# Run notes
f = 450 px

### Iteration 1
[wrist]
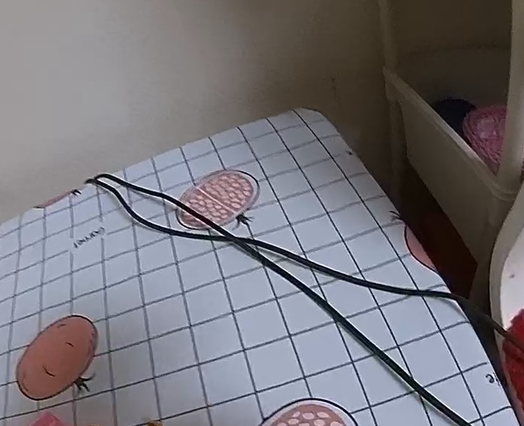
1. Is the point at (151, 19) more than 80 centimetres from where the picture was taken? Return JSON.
{"estimate": false}
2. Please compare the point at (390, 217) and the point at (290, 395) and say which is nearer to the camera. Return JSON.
{"estimate": "point at (290, 395)"}

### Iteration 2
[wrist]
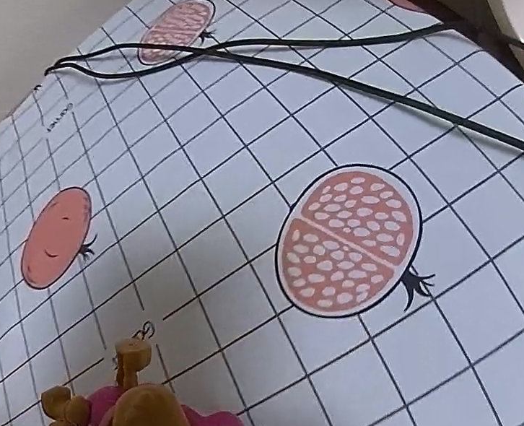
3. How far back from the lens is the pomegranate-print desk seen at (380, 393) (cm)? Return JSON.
{"estimate_cm": 15.2}
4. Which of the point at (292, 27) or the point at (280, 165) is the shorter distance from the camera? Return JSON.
{"estimate": "point at (280, 165)"}
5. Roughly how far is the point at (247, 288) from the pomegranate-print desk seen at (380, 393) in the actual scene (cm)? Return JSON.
{"estimate_cm": 7.4}
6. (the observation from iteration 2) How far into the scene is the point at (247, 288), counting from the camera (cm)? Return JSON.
{"estimate_cm": 19.4}
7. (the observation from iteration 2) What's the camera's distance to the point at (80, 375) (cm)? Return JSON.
{"estimate_cm": 20.7}
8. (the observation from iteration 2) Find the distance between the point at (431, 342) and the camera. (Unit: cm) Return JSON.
{"estimate_cm": 15.4}
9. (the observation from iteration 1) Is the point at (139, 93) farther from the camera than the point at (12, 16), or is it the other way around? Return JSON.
{"estimate": "point at (139, 93)"}
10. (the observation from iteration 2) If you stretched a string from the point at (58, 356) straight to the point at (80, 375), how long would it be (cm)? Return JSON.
{"estimate_cm": 2.2}
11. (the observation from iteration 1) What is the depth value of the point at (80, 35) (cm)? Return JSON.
{"estimate_cm": 35.8}
